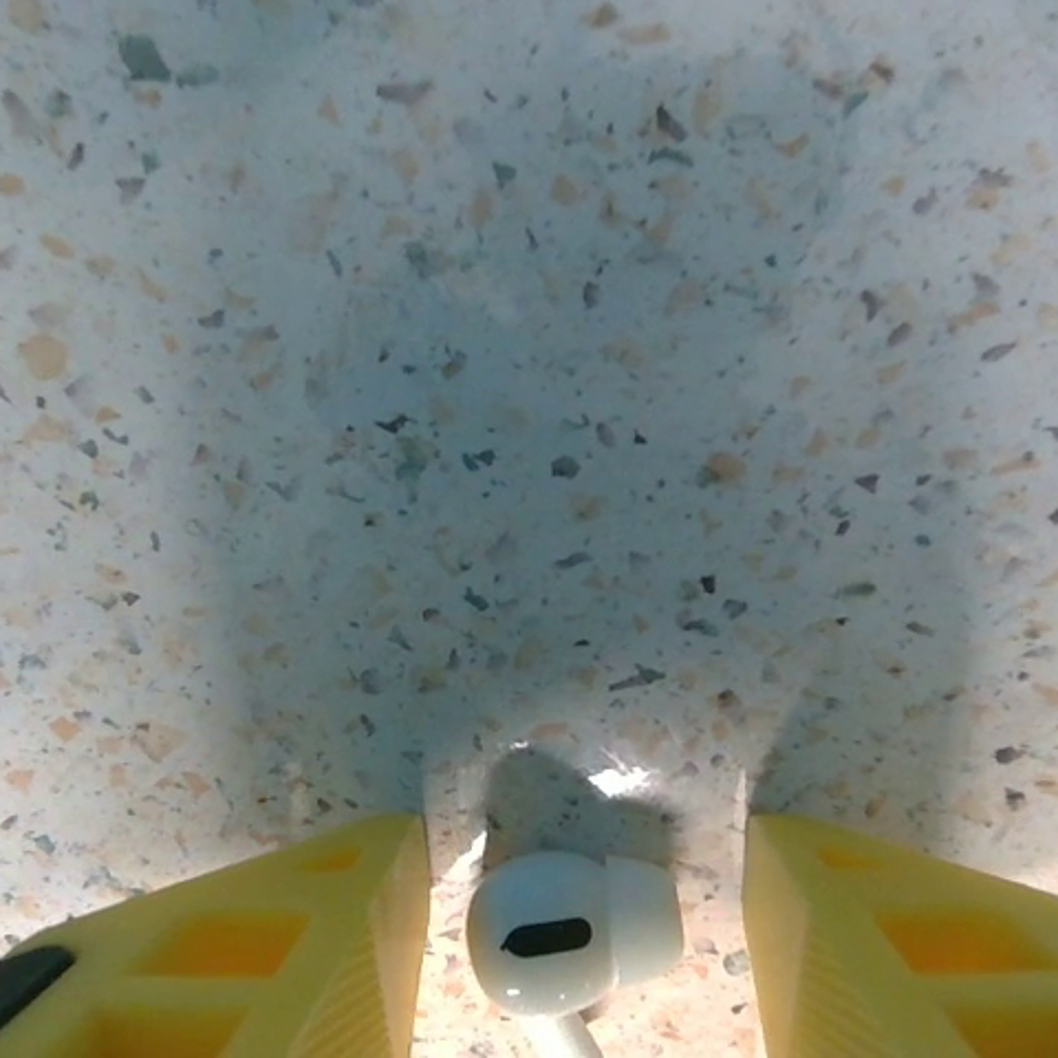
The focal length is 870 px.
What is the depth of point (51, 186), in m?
0.072
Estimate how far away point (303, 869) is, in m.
0.077
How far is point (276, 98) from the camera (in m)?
0.069
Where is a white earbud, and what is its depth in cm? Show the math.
Pixel: (567, 933)
Edges: (504, 1009), (632, 860)
Apparent size = sqrt((632 - 504)^2 + (1009 - 860)^2) = 196 px
Physical size: about 1.9 cm
Distance = focal length * physical size / apparent size = 870 * 1.9 / 196 = 8.4 cm
